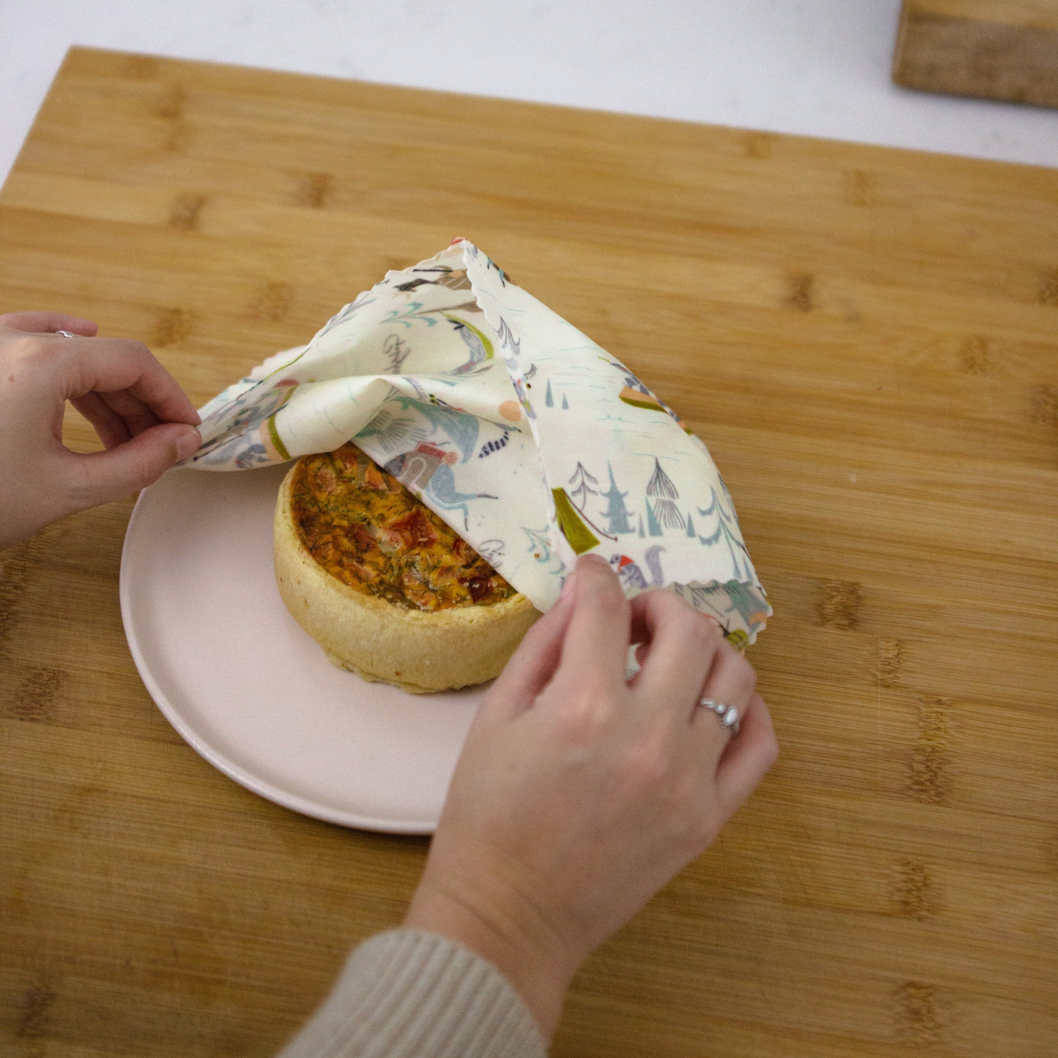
Q: distance between the mini quiche at 388,580 and the patterned fabric wrap at 500,438?
(1) 3 centimetres (2) 5 centimetres (3) 7 centimetres (4) 2 centimetres
(3) 7 centimetres

How far off is the spot at pixel 23,413 from the spot at pixel 60,639?
(1) 10 centimetres (2) 49 centimetres (3) 22 centimetres (4) 5 centimetres
(1) 10 centimetres

Distance between the spot at pixel 961,546 and the spot at pixel 344,751 please
(1) 27 centimetres (2) 101 centimetres (3) 52 centimetres
(1) 27 centimetres

